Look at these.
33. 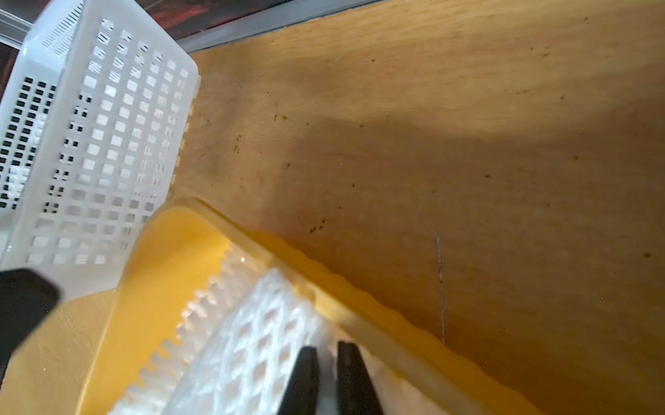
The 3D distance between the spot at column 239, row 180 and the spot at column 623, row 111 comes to 21.1 cm.
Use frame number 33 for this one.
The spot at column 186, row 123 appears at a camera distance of 30.7 cm.
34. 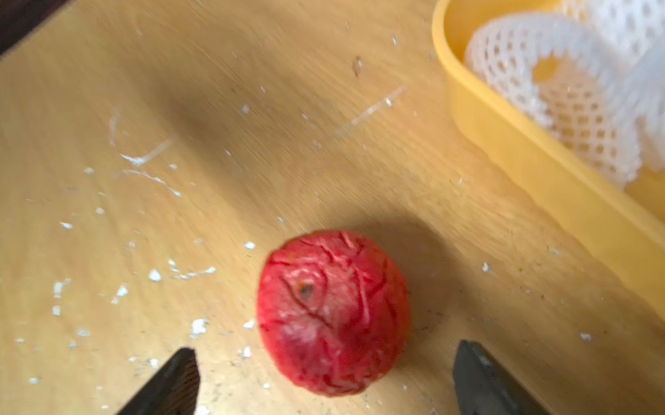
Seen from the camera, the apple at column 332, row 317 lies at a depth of 12.9 cm.
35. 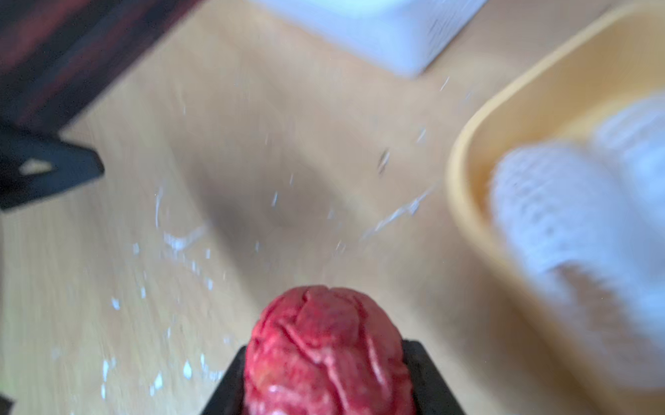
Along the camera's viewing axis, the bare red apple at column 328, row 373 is 7.2 cm out.
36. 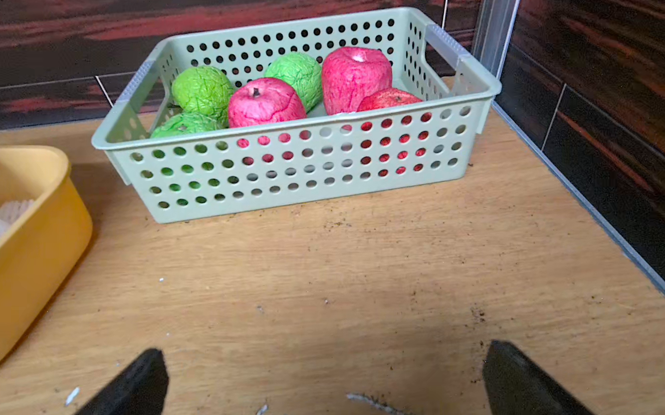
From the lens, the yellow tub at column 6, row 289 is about 19.6 cm away.
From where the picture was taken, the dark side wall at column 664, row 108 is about 25.6 cm away.
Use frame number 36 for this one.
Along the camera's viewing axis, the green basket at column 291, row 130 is 23.6 cm out.
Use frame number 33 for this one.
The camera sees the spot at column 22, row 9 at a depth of 43.5 cm.
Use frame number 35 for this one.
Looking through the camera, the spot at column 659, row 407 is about 15.7 cm away.
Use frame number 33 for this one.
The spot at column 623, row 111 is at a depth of 11.7 cm.
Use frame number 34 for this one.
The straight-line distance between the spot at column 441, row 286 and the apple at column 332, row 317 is 7.7 cm.
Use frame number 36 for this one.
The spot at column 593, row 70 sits 31.0 cm from the camera.
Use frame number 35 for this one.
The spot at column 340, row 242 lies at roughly 24.1 cm from the camera.
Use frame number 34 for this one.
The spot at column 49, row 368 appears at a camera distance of 22.2 cm.
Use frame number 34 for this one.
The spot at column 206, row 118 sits 26.8 cm from the camera.
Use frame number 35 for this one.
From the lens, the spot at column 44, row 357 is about 30.3 cm away.
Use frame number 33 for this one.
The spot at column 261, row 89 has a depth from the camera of 24.7 cm.
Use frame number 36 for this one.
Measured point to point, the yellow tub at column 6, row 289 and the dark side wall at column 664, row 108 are 46.3 cm apart.
